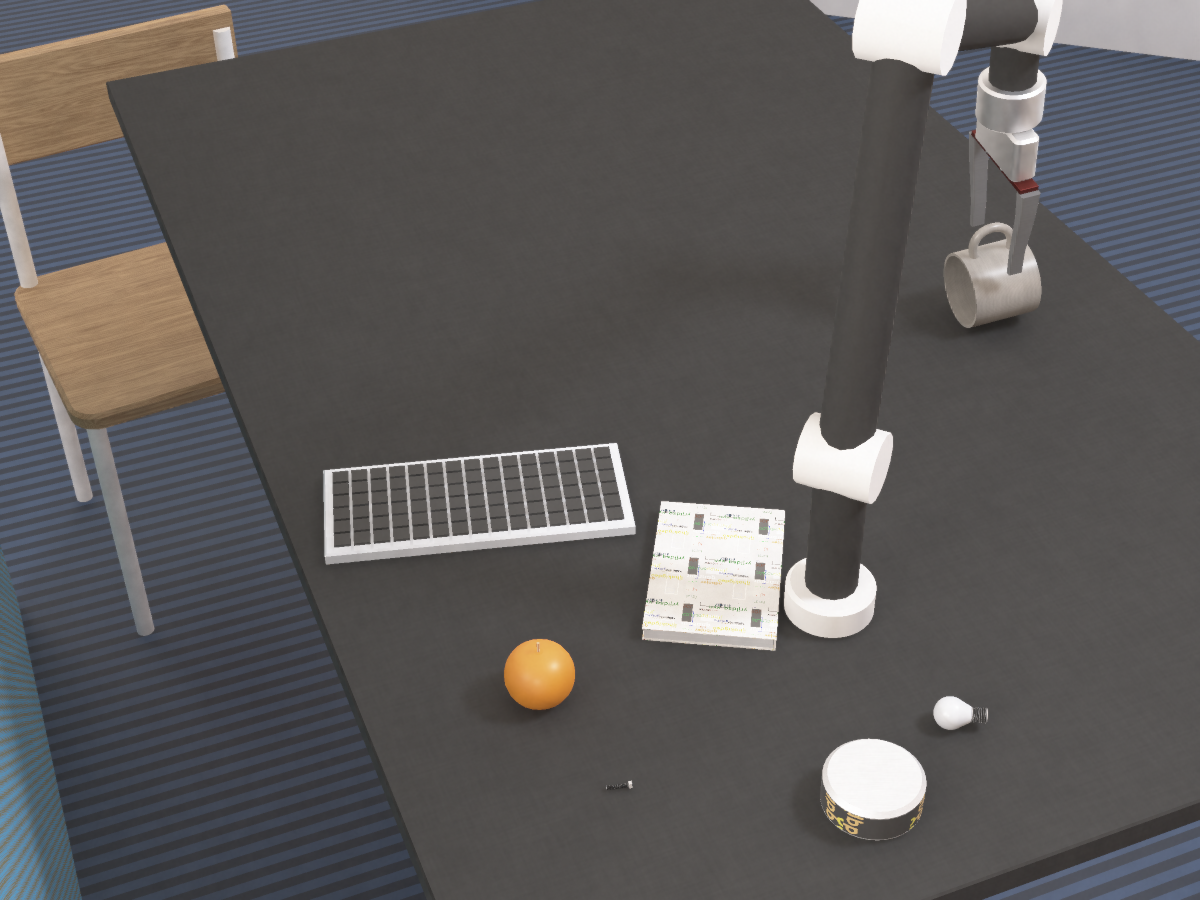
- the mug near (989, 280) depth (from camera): 194 cm
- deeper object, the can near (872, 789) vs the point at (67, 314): the point at (67, 314)
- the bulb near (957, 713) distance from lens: 152 cm
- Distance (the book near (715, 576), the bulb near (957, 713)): 27 cm
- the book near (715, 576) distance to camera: 167 cm
